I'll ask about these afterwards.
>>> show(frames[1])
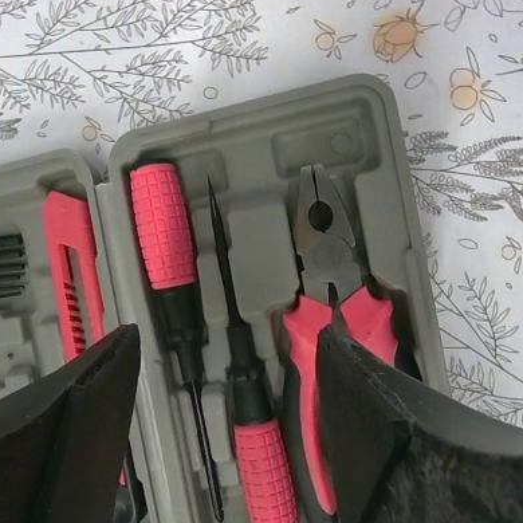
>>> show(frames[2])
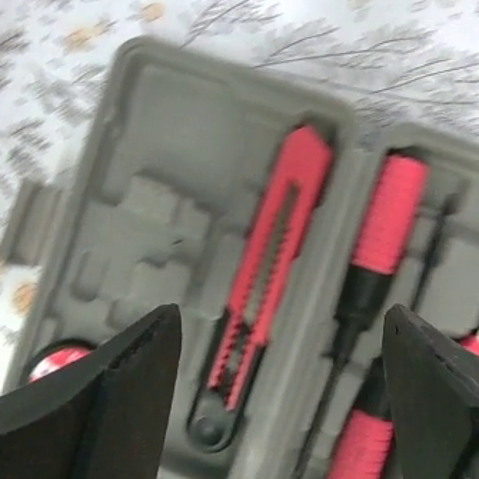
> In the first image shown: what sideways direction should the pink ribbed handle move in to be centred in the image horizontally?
Right.
